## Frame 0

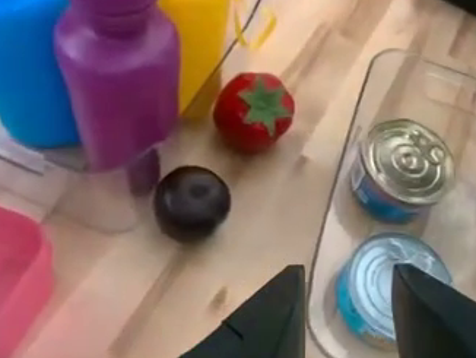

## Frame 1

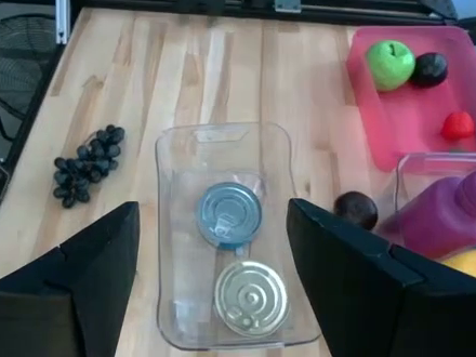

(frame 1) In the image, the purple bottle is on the right.
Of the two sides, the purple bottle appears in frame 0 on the left.
